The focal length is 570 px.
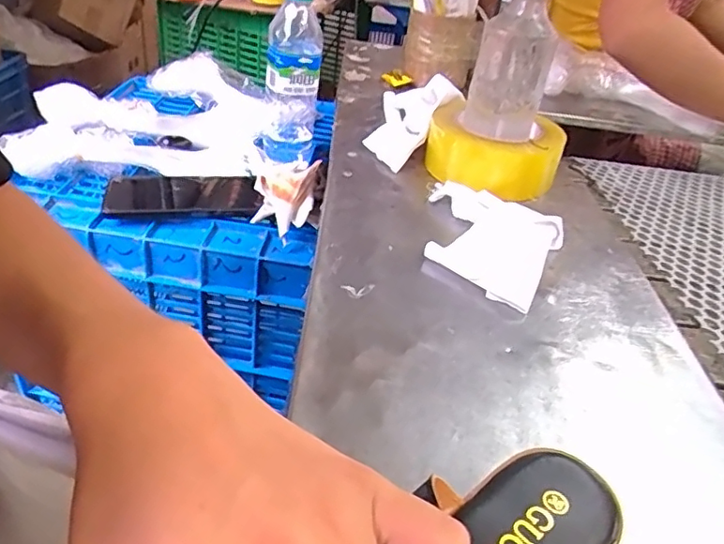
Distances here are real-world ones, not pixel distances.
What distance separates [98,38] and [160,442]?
2.254m

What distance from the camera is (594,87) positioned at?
76.5 centimetres

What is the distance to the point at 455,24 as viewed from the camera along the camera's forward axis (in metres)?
0.697

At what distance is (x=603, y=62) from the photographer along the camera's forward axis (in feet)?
2.540

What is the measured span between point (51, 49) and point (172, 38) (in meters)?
0.656

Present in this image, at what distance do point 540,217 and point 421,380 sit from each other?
202 millimetres

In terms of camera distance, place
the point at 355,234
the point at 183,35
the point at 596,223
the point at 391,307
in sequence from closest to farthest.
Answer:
the point at 391,307
the point at 355,234
the point at 596,223
the point at 183,35

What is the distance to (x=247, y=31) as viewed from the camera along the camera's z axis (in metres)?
1.420

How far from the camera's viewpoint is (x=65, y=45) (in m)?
1.934

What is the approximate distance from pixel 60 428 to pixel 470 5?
64.8cm

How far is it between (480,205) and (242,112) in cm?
48.7

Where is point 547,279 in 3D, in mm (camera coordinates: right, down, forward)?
(131, 6, 404)

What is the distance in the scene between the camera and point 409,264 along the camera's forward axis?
1.367 ft

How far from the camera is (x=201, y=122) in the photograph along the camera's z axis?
80.8 cm

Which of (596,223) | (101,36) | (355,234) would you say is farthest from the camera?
(101,36)

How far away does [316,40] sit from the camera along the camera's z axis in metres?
0.691

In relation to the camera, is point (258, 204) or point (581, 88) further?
point (581, 88)

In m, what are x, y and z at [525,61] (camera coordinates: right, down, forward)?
(0.139, -0.178, 0.484)

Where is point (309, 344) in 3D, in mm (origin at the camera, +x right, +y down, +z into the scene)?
(-31, 43, 334)

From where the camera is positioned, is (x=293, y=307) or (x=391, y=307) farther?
(x=293, y=307)

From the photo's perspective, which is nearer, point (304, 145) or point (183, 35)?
point (304, 145)

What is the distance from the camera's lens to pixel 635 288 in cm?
40.4

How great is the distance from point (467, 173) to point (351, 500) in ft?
1.351
